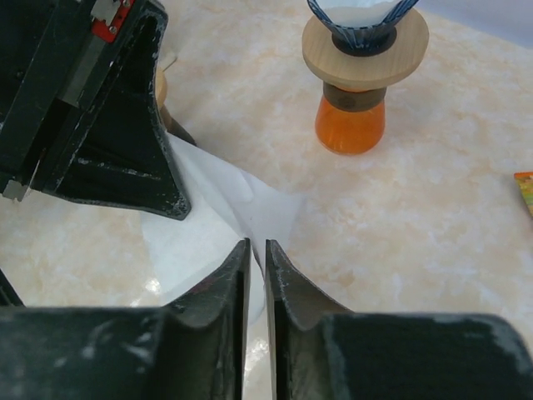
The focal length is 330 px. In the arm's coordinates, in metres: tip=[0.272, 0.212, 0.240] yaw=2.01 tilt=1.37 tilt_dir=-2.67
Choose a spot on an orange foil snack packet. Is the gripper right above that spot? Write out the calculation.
Orange foil snack packet: at (525, 178)
Spot straight below the gripper: (289, 321)
Gap right in the picture ≈ 0.262 m
Gap up in the picture ≈ 0.137 m
Picture right, in the arm's axes = (cos(yaw), sin(yaw)) = (cos(2.01), sin(2.01)) = (-0.425, 0.905)
Picture up, in the arm's axes = (-sin(yaw), cos(yaw)) = (-0.905, -0.425)
Move = gap right * picture right + gap up * picture up = 0.262 * (-0.425, 0.905) + 0.137 * (-0.905, -0.425) = (-0.235, 0.179) m
Goal = tip + move = (0.272, 0.212) + (-0.235, 0.179) = (0.037, 0.391) m
Distance to move = sqrt((-0.235)^2 + 0.179^2) = 0.295 m
Lined up (within 0.02 m)? 0.295 >= 0.02, so no
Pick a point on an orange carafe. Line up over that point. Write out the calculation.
Orange carafe: at (351, 132)
Spot straight below the gripper: (289, 321)
Gap right in the picture ≈ 0.083 m
Gap up in the picture ≈ 0.207 m
Picture right, in the arm's axes = (cos(yaw), sin(yaw)) = (cos(2.01), sin(2.01)) = (-0.425, 0.905)
Picture up, in the arm's axes = (-sin(yaw), cos(yaw)) = (-0.905, -0.425)
Move = gap right * picture right + gap up * picture up = 0.083 * (-0.425, 0.905) + 0.207 * (-0.905, -0.425) = (-0.223, -0.013) m
Goal = tip + move = (0.272, 0.212) + (-0.223, -0.013) = (0.049, 0.199) m
Distance to move = sqrt((-0.223)^2 + (-0.013)^2) = 0.223 m
Lined up before moving (within 0.02 m)? 0.223 >= 0.02, so no
